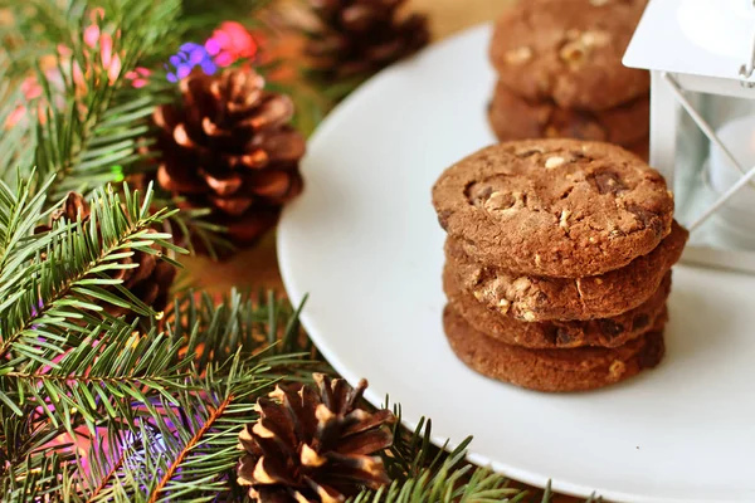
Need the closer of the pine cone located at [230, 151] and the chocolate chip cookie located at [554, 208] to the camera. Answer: chocolate chip cookie
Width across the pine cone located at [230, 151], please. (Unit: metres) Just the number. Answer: 0.047
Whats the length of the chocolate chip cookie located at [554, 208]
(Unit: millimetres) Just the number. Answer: 68
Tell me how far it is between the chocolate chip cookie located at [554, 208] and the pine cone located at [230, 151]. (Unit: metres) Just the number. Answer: 0.118
